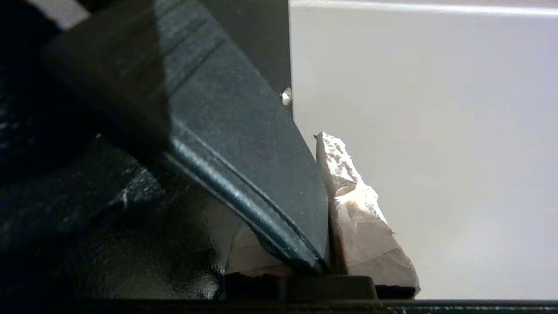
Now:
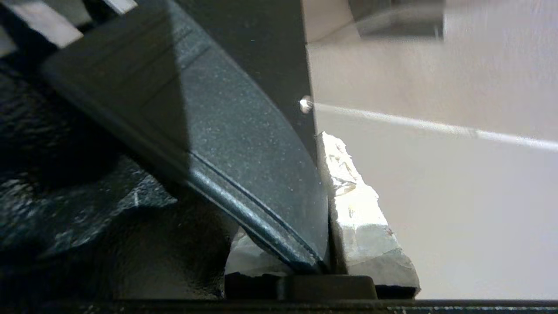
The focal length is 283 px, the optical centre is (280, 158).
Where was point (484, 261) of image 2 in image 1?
out of view
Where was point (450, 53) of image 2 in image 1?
out of view
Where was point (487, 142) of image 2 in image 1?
out of view
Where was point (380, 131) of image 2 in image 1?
[486, 15]
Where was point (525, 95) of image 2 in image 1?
out of view
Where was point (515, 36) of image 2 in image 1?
out of view
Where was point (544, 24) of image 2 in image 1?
out of view
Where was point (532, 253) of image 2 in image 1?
out of view
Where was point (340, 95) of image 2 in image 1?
out of view
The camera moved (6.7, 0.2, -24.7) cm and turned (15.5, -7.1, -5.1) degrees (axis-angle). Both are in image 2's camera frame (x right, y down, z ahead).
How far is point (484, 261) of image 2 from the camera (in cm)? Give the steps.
Same point in image 1: out of view, so can't triangulate
Estimated depth: about 36.6 cm
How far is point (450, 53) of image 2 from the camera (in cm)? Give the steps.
Same point in image 1: out of view, so can't triangulate
Estimated depth: about 31.9 cm
